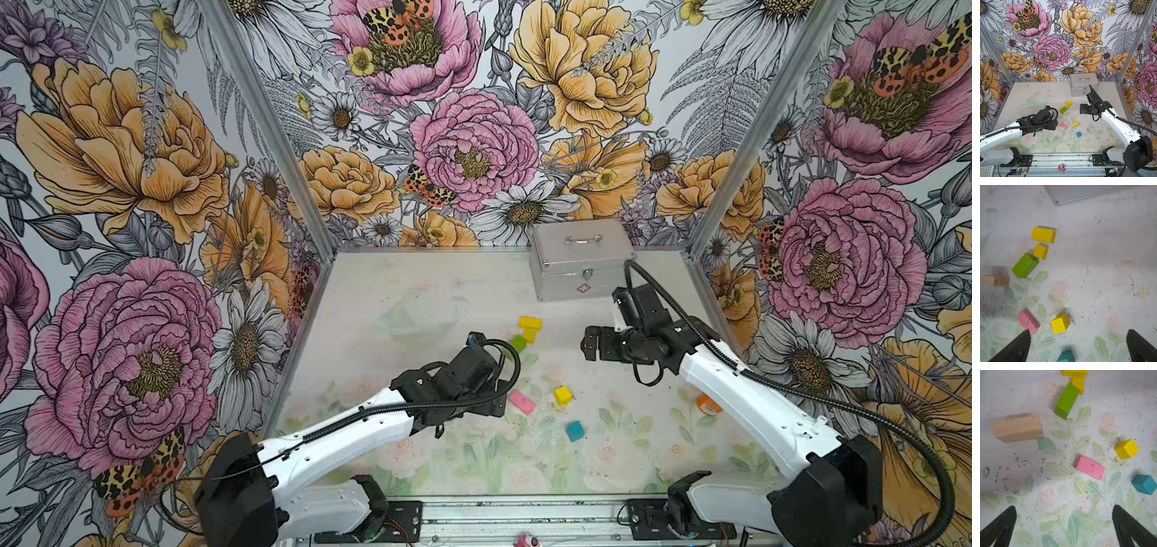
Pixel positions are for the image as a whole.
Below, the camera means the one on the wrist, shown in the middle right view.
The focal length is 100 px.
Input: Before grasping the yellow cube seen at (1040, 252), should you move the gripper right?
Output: No.
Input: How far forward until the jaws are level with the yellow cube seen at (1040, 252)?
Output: The yellow cube seen at (1040, 252): 8.0 inches.
